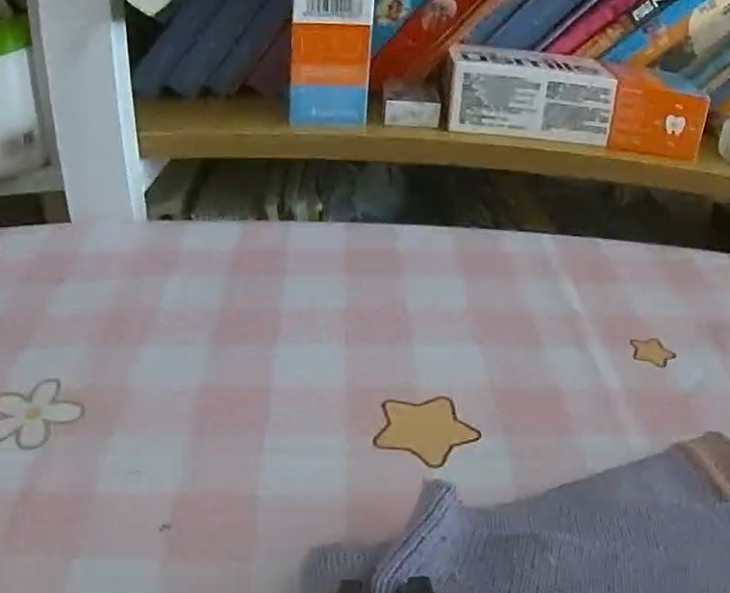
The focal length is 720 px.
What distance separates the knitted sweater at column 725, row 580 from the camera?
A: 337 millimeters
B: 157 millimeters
B
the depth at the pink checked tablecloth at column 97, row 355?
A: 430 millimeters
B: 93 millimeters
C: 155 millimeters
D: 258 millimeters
D
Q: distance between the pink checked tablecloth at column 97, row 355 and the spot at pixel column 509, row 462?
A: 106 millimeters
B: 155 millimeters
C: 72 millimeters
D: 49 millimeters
B
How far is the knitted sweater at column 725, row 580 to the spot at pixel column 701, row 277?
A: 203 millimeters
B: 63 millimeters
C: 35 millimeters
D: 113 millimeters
A
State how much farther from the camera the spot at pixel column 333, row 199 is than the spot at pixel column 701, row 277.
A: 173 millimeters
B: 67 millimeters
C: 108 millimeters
C
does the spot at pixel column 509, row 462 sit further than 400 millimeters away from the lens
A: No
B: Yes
A
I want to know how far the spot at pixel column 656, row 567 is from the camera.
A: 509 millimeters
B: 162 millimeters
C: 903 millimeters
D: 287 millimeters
B
